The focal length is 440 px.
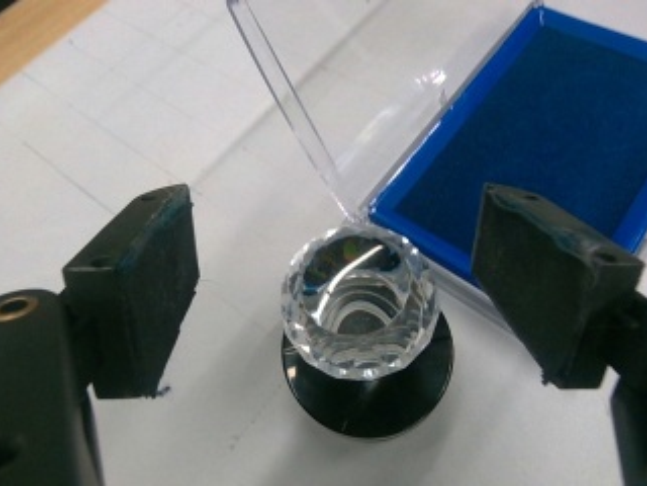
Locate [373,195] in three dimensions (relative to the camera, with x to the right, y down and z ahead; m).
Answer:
(0.018, -0.018, 0.165)

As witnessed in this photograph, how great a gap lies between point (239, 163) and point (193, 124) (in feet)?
0.12

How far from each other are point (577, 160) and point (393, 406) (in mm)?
113

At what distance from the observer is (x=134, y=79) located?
233mm

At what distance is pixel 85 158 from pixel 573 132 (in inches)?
8.51

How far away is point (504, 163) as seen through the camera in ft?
0.55

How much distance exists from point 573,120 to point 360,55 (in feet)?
0.34

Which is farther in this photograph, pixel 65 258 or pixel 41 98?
pixel 41 98

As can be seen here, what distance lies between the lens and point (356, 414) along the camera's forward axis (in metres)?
0.13

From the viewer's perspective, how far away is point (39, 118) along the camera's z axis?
0.23 m

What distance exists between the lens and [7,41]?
0.29 m

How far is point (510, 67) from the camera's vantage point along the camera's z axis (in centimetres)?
18.6

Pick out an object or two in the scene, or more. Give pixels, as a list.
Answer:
- faceted clear knob (360, 304)

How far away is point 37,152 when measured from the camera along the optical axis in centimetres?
21.7

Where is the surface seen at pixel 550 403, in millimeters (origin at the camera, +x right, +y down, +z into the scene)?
(73, 52, 142)

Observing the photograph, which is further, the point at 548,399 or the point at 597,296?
the point at 548,399

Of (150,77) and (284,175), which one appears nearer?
(284,175)

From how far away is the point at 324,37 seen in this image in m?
0.23
